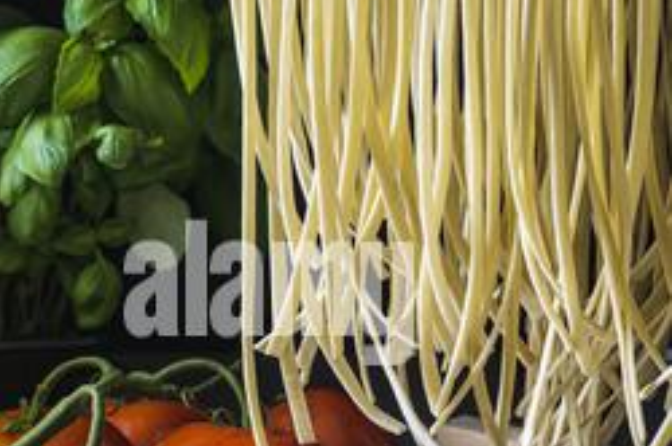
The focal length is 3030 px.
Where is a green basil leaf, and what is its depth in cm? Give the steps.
Pixel: (151, 114)
Edge pixels: (127, 44), (178, 186)
Span in the image = √((178 - 127)² + (186 - 44)²) = 151 px
Physical span ≈ 6.0 cm
Depth = focal length × physical span / span in the image = 3030 × 6.0 / 151 = 120.4 cm
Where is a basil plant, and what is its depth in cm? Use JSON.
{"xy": [79, 119], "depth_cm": 119.2}
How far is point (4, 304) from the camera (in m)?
1.260
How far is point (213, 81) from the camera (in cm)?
123.4
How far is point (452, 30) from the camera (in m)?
0.886
